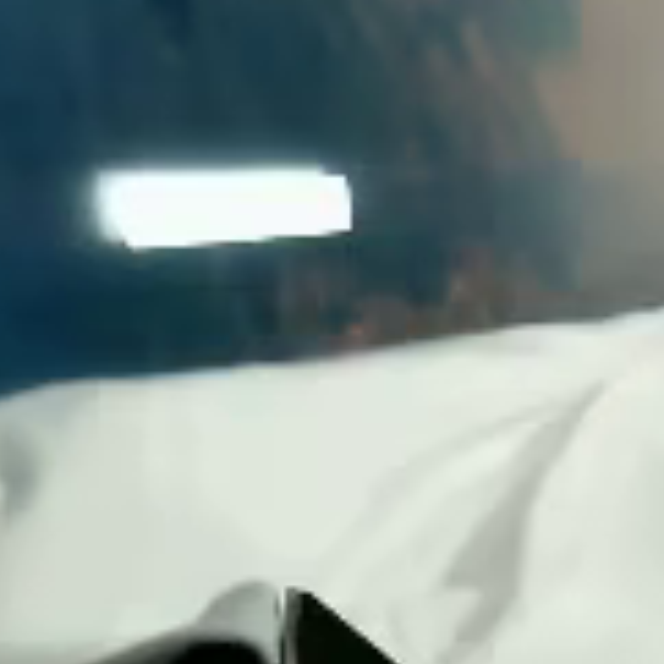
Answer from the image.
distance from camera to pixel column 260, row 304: 38.0cm.
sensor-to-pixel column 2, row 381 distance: 29.5cm.
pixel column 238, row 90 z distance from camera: 37.3cm.
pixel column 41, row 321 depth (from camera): 30.6cm.
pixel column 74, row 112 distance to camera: 31.9cm.
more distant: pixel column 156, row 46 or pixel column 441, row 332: Pixel column 441, row 332.
